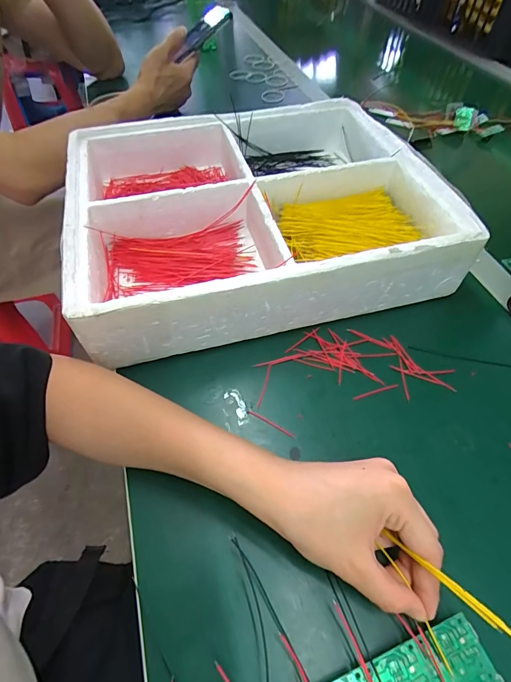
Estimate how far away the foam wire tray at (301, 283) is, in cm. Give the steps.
Endpoints: (62, 313), (481, 220)
True span ~ 48.9 cm
Span in the image = sqrt((481 - 62)**2 + (313 - 220)**2) = 429 px
Focal length ~ 380 px
Distance from the camera = focal length * true span / span in the image = 380 * 48.9 / 429 = 43.3 cm
